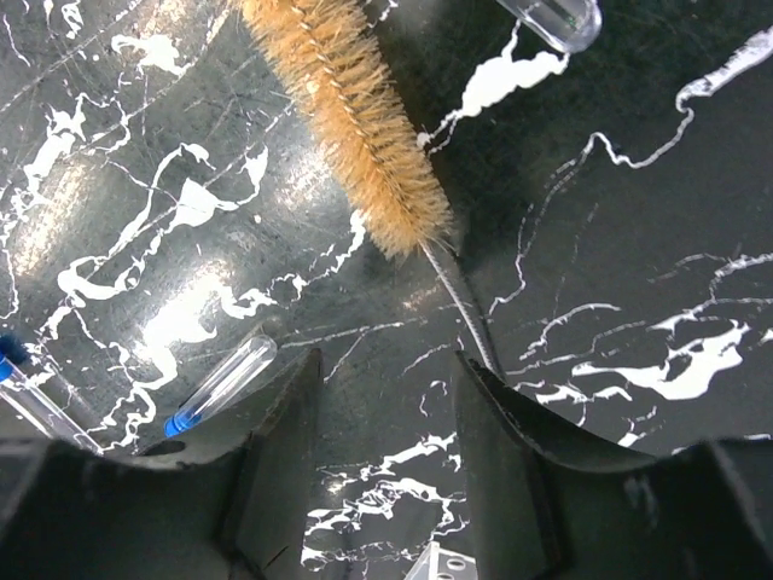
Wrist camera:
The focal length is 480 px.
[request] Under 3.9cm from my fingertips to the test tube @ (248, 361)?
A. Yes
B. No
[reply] B. No
